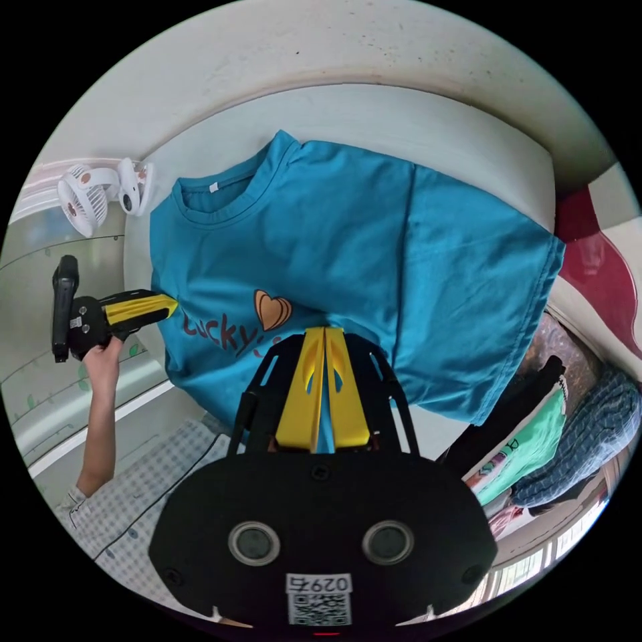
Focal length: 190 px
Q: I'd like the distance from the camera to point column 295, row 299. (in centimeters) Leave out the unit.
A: 17.3
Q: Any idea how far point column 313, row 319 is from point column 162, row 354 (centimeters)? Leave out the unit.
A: 42.0
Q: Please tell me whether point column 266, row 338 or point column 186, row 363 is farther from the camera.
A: point column 186, row 363
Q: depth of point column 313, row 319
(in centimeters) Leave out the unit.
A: 16.5
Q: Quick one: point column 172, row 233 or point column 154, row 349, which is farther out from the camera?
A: point column 154, row 349
